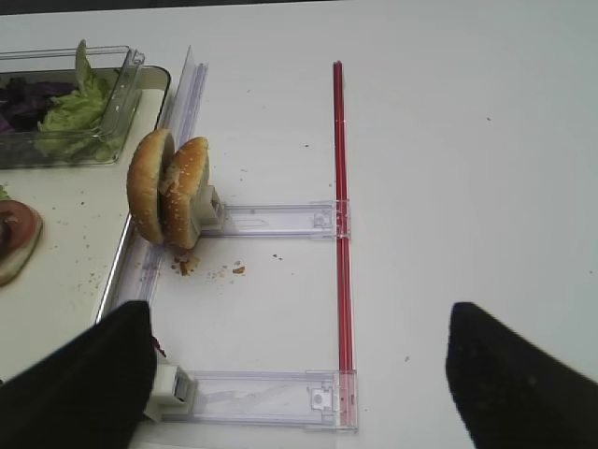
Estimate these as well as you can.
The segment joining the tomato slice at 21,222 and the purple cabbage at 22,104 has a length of 167 mm.
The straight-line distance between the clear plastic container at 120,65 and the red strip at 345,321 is 374 mm.
